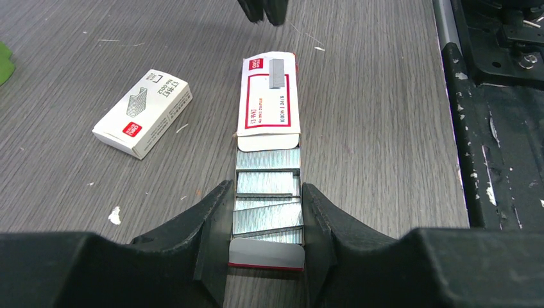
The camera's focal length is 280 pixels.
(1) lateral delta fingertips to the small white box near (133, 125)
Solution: Maybe 7.8 centimeters to the left.
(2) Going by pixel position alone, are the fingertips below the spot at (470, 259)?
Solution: No.
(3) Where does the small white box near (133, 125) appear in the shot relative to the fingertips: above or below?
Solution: In the shot, the small white box near (133, 125) is above the fingertips.
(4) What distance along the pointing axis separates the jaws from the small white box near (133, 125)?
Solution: 3.4 centimeters along the approach axis.
